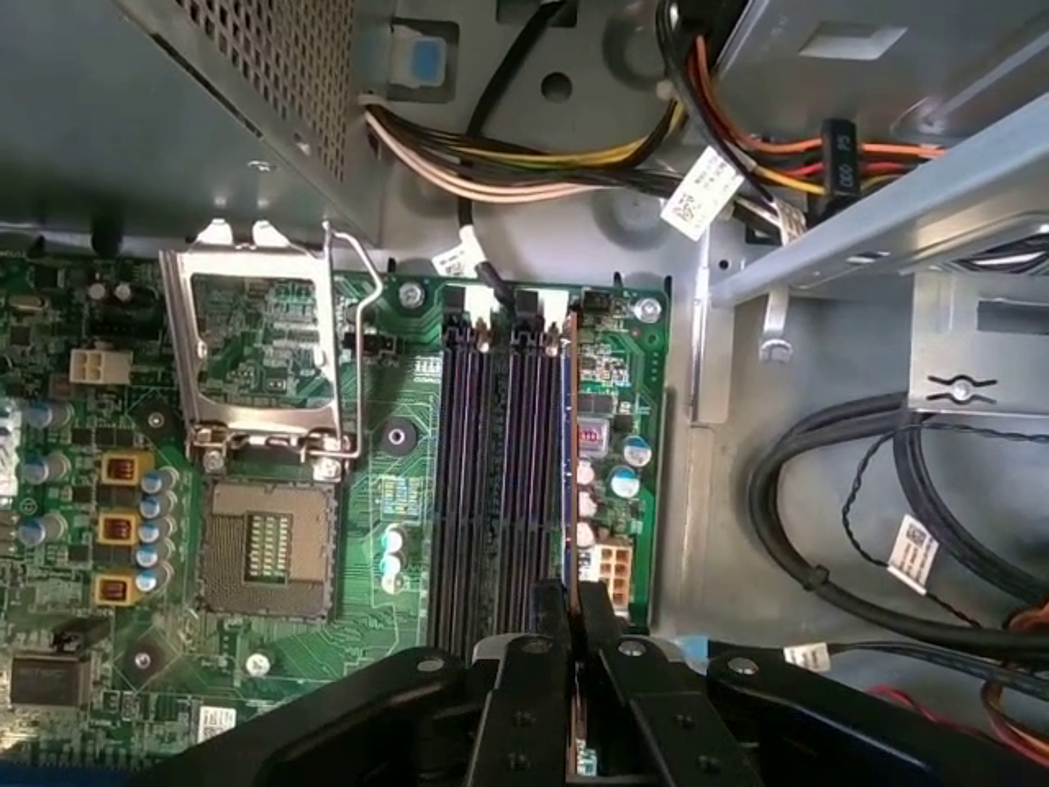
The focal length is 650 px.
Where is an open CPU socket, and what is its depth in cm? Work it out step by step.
Location: (269, 551)
Edge pixels: (263, 614), (271, 483)
Apparent size = √((271 − 263)² + (614 − 483)²) = 131 px
True size ≈ 4.0 cm
Depth = focal length × true size ÷ apparent size = 650 × 4.0 ÷ 131 = 19.8 cm
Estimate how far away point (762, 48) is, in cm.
14.4
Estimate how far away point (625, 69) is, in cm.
20.7
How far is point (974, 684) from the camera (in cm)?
20.6
